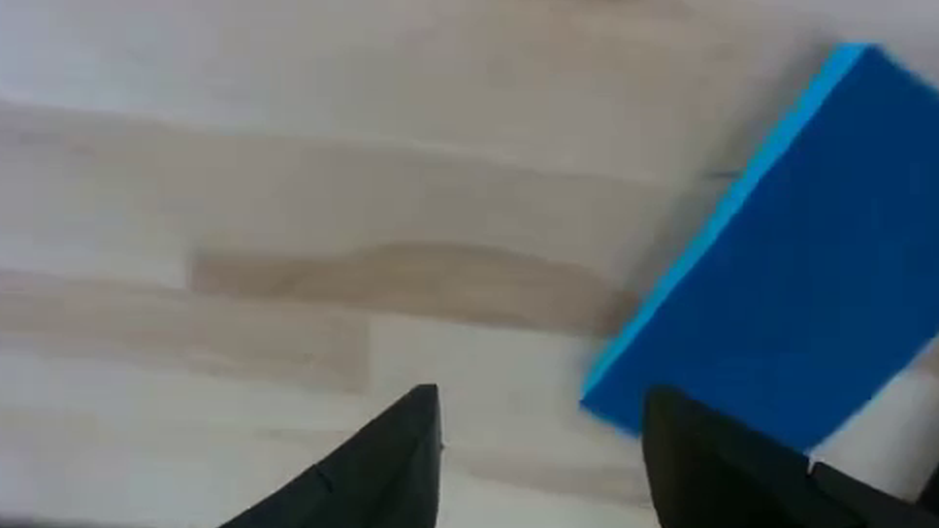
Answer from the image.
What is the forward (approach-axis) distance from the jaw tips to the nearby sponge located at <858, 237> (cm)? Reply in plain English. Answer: To be level with the nearby sponge located at <858, 237>, the gripper must still advance 4.8 centimeters.
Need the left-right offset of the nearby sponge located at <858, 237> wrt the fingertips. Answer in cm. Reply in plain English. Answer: Relative to the jaws, the side-to-side position of the nearby sponge located at <858, 237> is 7.4 centimeters right.
